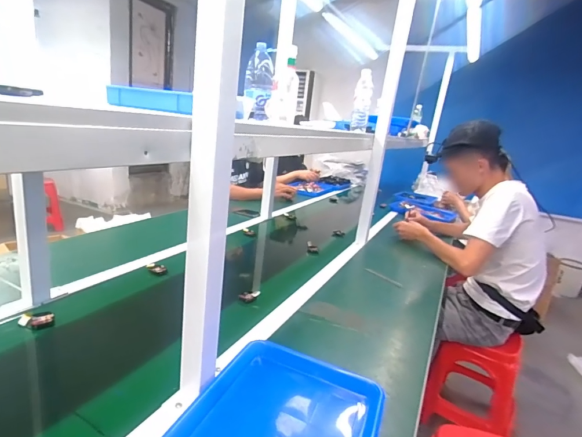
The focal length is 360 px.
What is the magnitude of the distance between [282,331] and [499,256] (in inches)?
43.82

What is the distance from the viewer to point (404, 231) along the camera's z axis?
5.118 ft

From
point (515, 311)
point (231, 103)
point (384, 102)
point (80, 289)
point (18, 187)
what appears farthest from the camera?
point (515, 311)

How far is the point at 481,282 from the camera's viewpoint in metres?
1.553

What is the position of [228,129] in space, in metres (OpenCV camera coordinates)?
(-0.081, -0.115, 0.456)

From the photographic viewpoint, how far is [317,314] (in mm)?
840

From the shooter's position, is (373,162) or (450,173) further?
(450,173)

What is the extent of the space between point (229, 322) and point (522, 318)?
1261 mm

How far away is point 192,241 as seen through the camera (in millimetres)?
483

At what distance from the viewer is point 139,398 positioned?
22.37 inches

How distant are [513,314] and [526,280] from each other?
0.158 meters

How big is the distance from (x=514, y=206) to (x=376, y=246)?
510 mm

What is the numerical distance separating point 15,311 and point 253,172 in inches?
62.79

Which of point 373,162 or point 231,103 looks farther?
point 373,162

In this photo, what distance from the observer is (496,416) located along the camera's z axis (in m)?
1.608

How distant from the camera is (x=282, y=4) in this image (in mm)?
1396

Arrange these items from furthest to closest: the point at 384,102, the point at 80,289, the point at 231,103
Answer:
the point at 384,102 > the point at 80,289 > the point at 231,103

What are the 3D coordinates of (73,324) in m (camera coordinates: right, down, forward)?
(-0.491, 0.239, 0.771)

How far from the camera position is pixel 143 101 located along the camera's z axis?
69.3 cm

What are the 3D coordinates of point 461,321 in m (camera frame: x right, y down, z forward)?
(0.690, 0.419, 1.481)

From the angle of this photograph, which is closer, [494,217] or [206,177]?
[206,177]

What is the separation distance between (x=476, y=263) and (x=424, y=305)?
0.363m

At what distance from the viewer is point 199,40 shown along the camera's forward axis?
422 mm
